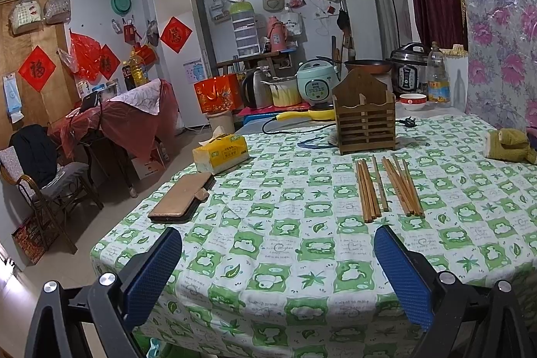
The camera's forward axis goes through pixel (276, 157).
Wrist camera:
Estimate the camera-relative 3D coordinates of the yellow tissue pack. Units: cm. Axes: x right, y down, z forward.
(-13.4, -2.3, 56.1)

